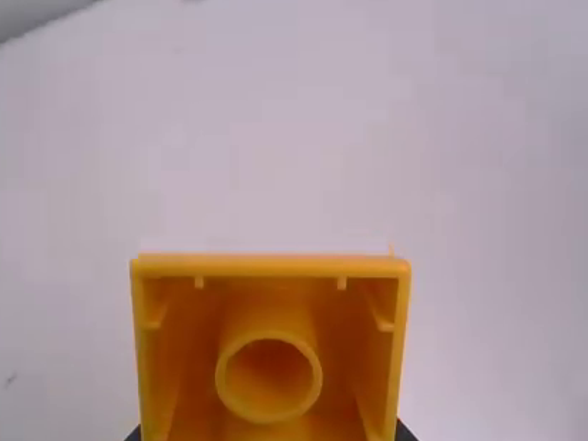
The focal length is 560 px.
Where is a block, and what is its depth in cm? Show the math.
Position in the image: (269, 356)
Edge pixels: (141, 416), (396, 416)
Apparent size = 396 − 141 = 255 px
Real size ≈ 3.1 cm
Distance from the camera = focal length × real size / apparent size = 560 × 3.1 / 255 = 6.8 cm
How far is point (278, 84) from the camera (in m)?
0.331
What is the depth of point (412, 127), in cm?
32.6
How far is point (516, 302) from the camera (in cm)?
29.0
